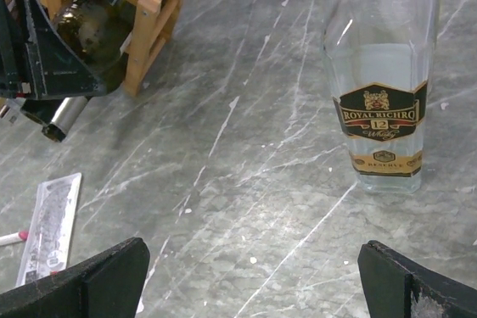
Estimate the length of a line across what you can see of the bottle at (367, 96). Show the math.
Real span: about 6.2 cm
Edges: (332, 96), (426, 96)
Span in pixels = 426 - 332 = 94 px
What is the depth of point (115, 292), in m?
0.120
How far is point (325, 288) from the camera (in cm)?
35.6
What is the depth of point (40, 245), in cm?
50.6
